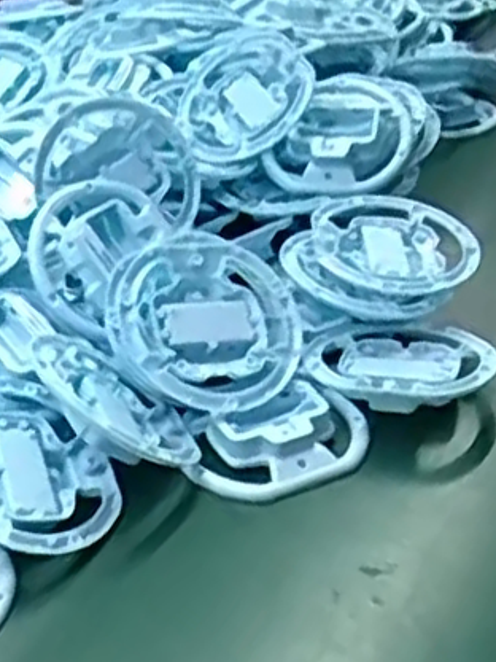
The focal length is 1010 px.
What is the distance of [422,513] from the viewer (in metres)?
0.502

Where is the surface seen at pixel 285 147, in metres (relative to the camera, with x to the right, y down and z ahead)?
(0.026, -0.130, 0.725)

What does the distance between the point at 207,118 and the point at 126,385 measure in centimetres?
26.7

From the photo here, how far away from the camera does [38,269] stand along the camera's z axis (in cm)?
60.4

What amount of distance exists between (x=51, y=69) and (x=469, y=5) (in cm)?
51.5

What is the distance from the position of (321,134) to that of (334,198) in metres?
0.046

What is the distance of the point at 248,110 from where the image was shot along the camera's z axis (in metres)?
0.739

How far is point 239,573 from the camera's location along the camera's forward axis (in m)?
0.475

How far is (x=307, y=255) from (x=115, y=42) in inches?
12.73

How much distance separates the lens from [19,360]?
1.828 ft

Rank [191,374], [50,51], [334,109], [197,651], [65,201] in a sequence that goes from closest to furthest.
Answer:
[197,651] < [191,374] < [65,201] < [334,109] < [50,51]

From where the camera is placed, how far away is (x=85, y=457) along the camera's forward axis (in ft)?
1.739

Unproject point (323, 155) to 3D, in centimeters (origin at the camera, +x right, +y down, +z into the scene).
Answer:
(5.2, -12.1, 70.5)

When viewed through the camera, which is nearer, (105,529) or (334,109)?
(105,529)

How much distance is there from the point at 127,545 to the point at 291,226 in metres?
0.301

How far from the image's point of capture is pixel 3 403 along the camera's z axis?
53.1cm

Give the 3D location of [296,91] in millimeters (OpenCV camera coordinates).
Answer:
(34, -168, 720)

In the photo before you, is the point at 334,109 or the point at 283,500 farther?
the point at 334,109

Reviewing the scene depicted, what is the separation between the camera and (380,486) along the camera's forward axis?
532 millimetres

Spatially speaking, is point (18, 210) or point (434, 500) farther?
point (18, 210)

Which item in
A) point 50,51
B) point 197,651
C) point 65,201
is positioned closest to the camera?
point 197,651

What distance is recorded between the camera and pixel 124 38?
2.780 ft

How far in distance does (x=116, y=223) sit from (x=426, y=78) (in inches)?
17.33
